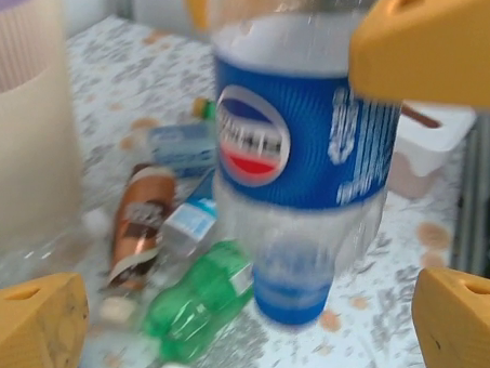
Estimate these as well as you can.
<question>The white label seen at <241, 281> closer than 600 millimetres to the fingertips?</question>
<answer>yes</answer>
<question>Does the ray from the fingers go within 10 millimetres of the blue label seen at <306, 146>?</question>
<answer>no</answer>
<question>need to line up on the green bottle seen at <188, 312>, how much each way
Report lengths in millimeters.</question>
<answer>46 millimetres to the left, 207 millimetres down</answer>
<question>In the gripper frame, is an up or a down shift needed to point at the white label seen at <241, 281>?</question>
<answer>down</answer>
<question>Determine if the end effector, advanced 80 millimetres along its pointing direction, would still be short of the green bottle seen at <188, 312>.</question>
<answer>yes</answer>
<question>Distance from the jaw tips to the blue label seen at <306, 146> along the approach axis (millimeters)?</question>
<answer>26 millimetres</answer>
